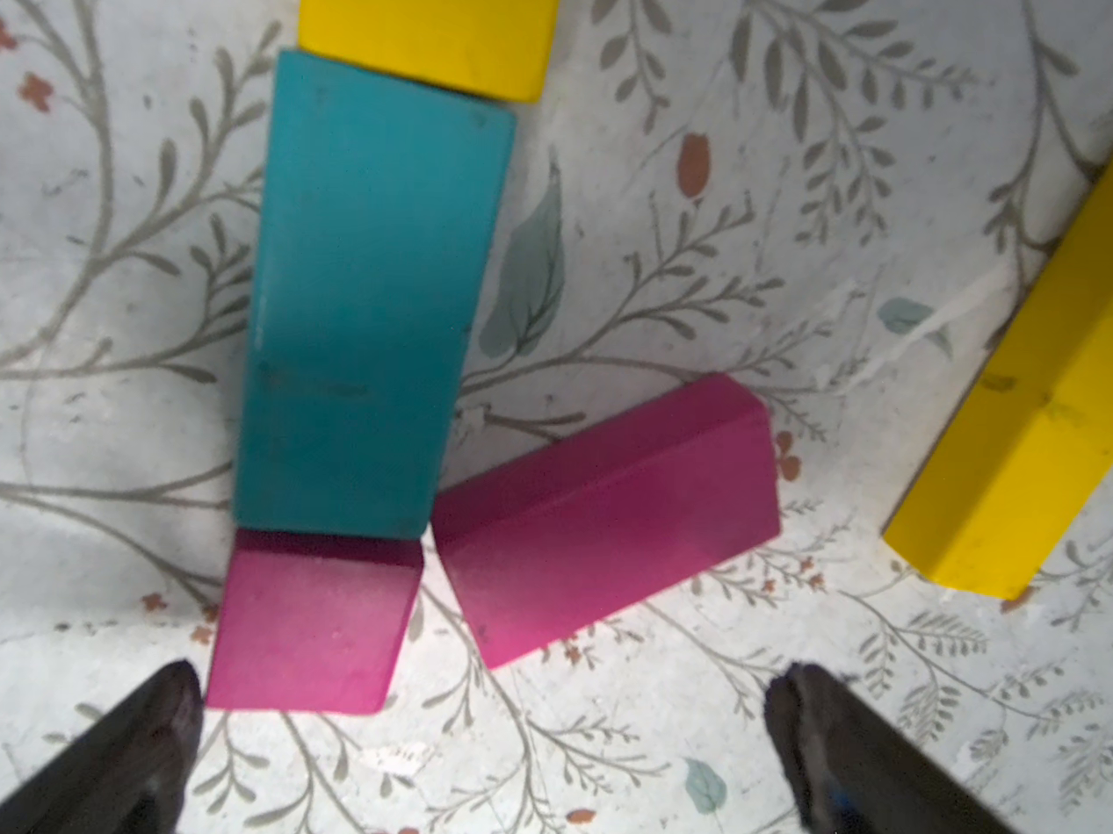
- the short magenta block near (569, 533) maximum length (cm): 5.9
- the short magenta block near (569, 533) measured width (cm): 3.0
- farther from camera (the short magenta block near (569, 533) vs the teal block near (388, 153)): short magenta block
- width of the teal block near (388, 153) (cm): 2.8
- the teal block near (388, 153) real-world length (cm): 5.8
